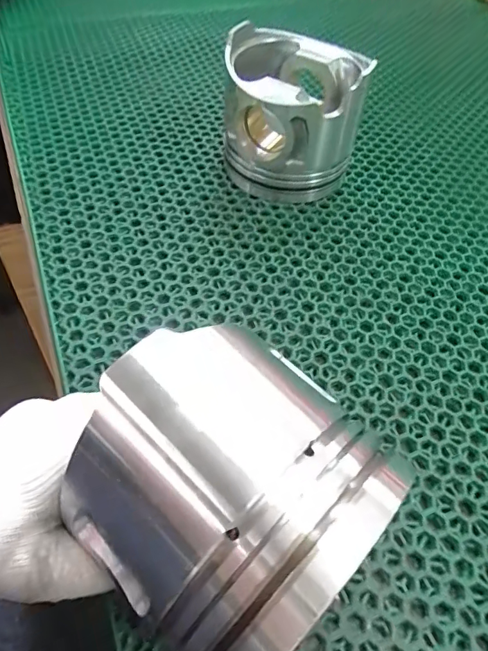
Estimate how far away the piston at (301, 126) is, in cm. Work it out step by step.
Endpoints: (286, 31), (286, 204)
Physical span ≈ 14.6 cm
Apparent span = 204 − 31 = 173 px
Focal length ≈ 440 px
Distance from the camera = focal length × physical span / apparent span = 440 × 14.6 / 173 = 37.1 cm
